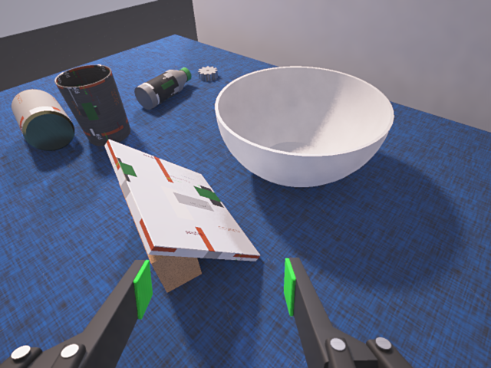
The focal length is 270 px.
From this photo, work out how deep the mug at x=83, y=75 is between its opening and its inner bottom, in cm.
About 11 centimetres
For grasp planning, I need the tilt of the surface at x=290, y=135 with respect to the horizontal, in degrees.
About 37 degrees
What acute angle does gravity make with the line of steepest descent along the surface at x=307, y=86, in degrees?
About 13 degrees
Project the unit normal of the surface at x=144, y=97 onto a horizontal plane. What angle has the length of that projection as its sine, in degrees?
About 90 degrees
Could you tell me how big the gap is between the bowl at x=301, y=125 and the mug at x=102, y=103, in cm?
About 19 centimetres
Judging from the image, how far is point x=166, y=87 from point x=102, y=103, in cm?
About 16 centimetres
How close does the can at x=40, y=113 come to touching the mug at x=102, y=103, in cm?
About 1 centimetre
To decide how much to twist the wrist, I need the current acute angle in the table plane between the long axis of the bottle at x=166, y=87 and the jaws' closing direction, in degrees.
About 57 degrees
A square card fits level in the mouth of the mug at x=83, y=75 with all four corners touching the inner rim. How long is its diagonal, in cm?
About 8 centimetres
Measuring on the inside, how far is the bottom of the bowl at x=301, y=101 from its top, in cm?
About 10 centimetres
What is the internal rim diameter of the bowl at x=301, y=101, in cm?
About 22 centimetres
